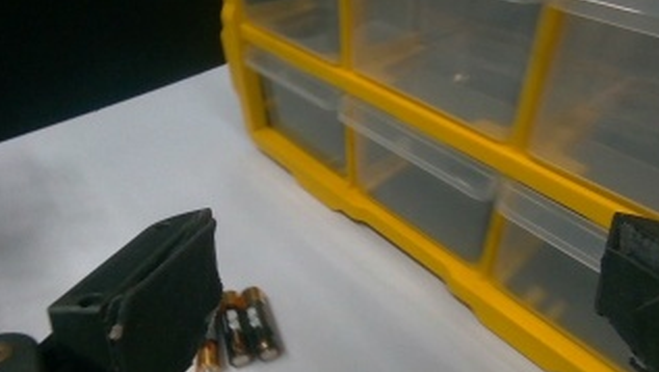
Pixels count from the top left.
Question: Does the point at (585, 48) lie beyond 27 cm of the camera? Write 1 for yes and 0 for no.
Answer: 0

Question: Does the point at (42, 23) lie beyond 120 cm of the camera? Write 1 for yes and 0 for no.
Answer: 0

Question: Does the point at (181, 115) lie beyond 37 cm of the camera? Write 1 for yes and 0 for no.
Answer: 1

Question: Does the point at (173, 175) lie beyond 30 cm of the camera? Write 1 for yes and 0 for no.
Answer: 1

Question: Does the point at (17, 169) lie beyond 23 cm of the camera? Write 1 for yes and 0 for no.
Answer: 1

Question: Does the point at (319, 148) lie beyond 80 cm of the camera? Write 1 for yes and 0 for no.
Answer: 0

